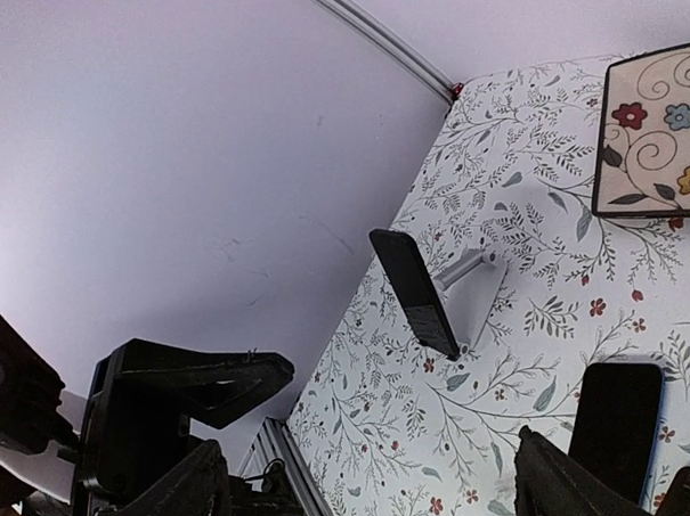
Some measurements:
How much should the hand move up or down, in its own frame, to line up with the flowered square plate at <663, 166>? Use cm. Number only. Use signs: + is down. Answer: -4.9
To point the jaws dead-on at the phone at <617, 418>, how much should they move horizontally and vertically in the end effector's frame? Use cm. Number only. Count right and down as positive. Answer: [19.0, 12.1]
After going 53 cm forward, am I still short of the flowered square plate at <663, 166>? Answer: No
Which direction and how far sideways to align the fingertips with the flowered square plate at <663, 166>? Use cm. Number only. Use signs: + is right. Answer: 27.2
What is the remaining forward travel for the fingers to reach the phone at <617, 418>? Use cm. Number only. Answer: 10.1
